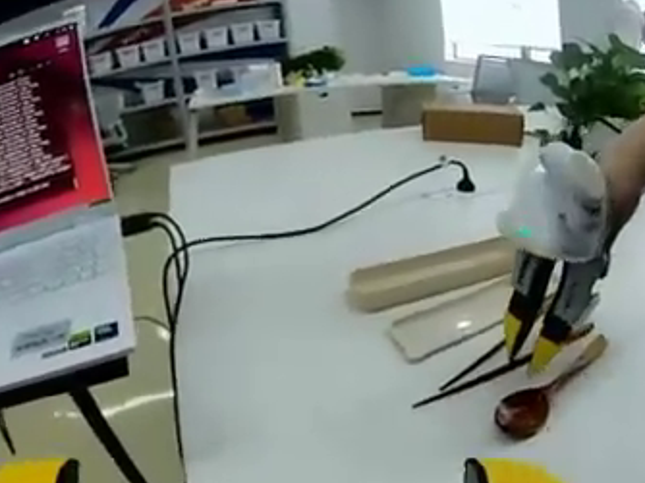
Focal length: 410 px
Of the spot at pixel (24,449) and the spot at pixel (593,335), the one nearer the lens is the spot at pixel (593,335).
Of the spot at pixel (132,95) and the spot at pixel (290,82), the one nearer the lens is the spot at pixel (290,82).
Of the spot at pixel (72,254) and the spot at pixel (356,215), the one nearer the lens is the spot at pixel (72,254).
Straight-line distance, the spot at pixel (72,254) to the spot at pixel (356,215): 44 cm.
